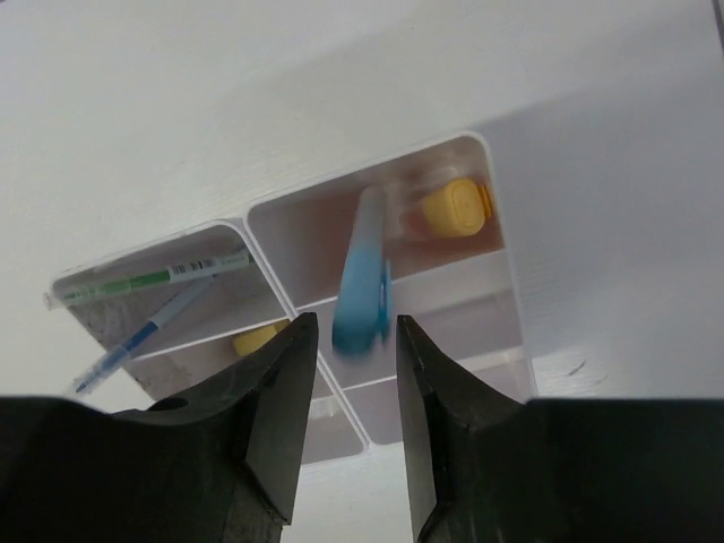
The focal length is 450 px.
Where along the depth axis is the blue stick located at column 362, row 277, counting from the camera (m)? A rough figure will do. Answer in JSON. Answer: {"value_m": 0.16}
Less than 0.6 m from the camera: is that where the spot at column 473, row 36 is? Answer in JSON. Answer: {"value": true}
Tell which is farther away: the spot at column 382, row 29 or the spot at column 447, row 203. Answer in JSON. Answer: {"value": "spot at column 382, row 29"}
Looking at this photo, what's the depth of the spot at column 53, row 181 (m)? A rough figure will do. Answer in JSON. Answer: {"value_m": 0.33}
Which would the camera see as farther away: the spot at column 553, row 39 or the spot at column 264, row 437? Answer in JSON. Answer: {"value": "spot at column 553, row 39"}
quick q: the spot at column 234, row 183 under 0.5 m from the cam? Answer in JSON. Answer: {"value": true}
